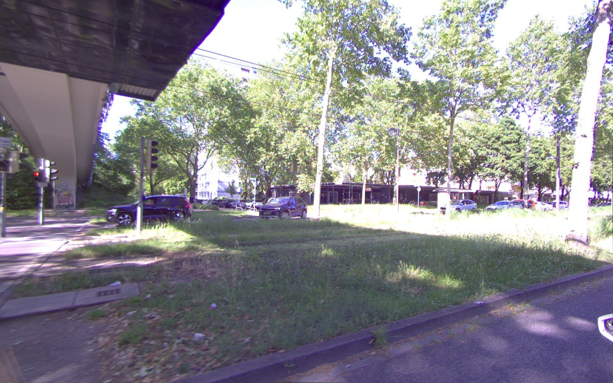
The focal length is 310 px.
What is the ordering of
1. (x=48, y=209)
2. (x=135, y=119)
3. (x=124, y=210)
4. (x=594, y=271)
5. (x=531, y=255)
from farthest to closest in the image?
1. (x=135, y=119)
2. (x=48, y=209)
3. (x=124, y=210)
4. (x=531, y=255)
5. (x=594, y=271)

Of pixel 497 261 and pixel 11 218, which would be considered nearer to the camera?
pixel 497 261

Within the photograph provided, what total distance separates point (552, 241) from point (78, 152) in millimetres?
31512

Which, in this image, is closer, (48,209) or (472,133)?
(48,209)

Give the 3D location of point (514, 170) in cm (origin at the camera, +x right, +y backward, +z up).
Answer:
(3476, -5301, 383)

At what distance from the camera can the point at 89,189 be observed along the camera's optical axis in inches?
1421

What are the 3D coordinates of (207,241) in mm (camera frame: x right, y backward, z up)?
(-2839, -8752, -1264)

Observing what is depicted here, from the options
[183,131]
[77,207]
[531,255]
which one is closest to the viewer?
[531,255]

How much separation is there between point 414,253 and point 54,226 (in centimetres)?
1671

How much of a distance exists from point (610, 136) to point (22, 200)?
230 feet

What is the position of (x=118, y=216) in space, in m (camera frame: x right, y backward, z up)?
(-10.00, -16.55, -1.16)

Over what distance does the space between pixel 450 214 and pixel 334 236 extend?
42.3 feet

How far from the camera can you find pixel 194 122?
43.1 metres

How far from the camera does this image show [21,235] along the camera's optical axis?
1093cm

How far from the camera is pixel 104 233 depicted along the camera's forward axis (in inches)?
420

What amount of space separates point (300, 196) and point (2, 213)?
139 ft

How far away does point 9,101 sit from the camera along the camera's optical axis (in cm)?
1431

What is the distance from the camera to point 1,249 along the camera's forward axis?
788 centimetres

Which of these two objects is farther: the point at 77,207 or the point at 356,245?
the point at 77,207

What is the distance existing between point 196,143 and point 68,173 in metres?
21.7

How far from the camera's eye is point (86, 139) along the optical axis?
22.4 metres

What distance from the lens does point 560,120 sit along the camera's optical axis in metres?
39.4

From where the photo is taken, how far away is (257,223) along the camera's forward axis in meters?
13.4
